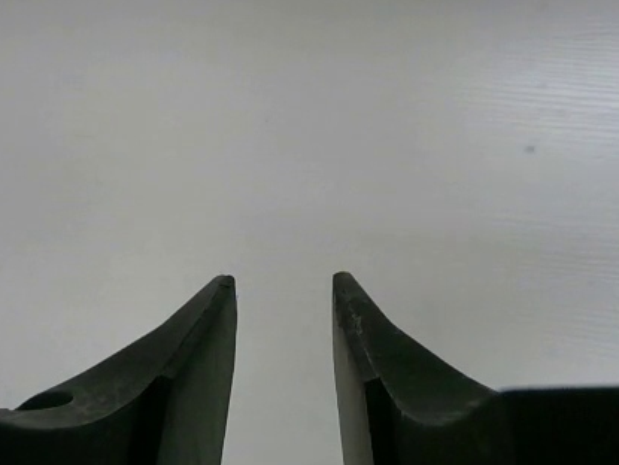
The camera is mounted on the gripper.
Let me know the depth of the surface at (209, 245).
43.7 cm
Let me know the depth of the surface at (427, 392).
7.7 cm
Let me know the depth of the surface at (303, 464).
42.7 cm
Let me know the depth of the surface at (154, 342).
10.1 cm
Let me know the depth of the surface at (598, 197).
34.2 cm
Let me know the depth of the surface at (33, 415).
6.5 cm
